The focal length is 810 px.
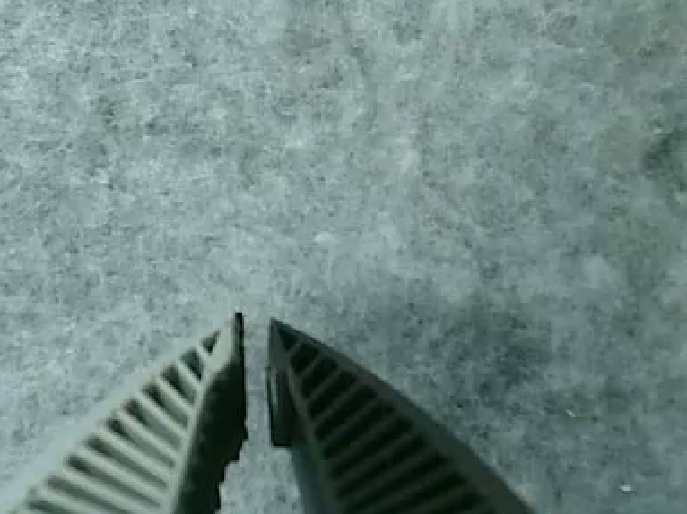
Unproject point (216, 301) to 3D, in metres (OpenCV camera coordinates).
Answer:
(-0.026, 0.009, 0.164)

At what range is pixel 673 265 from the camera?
0.522 ft

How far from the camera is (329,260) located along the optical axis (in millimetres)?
165

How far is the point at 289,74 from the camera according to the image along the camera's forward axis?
0.173 meters

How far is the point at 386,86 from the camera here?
0.563 feet

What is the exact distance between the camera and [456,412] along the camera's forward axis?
15.7 centimetres

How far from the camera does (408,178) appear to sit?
16.8 centimetres

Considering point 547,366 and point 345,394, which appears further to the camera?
point 547,366

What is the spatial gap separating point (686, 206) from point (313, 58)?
0.270 ft

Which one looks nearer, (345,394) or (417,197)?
(345,394)

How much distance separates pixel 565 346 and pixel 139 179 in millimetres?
93

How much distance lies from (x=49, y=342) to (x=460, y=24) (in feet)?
0.356

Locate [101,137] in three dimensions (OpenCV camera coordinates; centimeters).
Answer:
(-5.1, -2.6, 17.1)

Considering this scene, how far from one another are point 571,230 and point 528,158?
0.68 inches

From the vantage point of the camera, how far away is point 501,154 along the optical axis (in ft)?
0.549

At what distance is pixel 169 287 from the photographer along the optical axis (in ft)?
0.540

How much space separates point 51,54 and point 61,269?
1.88 inches

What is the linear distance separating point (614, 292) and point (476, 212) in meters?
0.031

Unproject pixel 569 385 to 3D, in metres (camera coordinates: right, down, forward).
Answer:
(0.043, 0.025, 0.156)

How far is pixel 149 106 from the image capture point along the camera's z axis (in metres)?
0.172

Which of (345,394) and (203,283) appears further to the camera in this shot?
(203,283)
